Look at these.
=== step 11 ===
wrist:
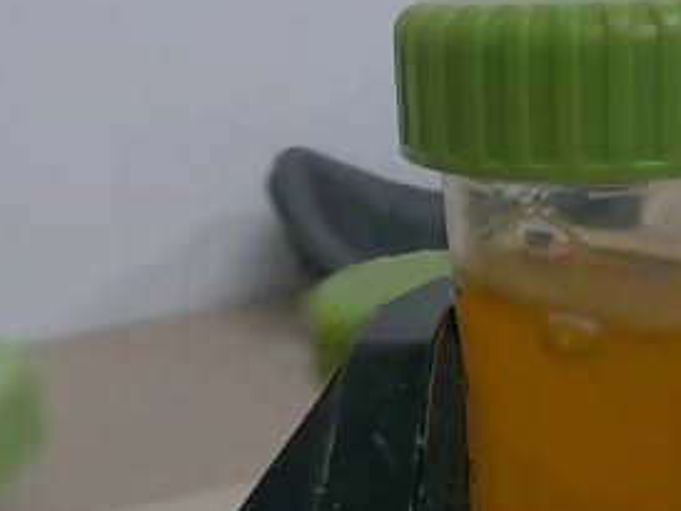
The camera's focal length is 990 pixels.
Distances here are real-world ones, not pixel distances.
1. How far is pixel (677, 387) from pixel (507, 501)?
0.018 m
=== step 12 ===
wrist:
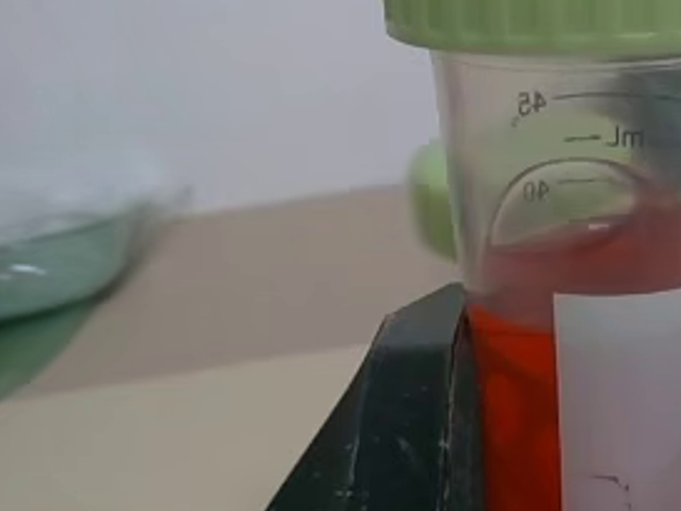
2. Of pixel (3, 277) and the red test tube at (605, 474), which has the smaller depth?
the red test tube at (605, 474)
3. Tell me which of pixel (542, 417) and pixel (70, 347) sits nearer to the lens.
pixel (542, 417)
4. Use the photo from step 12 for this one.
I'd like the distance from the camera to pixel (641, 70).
0.066 m
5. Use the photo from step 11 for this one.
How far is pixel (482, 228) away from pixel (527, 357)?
0.011 m
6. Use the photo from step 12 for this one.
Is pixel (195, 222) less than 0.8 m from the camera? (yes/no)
yes
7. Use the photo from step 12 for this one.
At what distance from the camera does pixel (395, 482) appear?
0.066 m
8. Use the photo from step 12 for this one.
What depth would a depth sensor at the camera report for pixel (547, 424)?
0.077 m
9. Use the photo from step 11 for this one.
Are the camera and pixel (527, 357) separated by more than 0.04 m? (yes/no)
yes
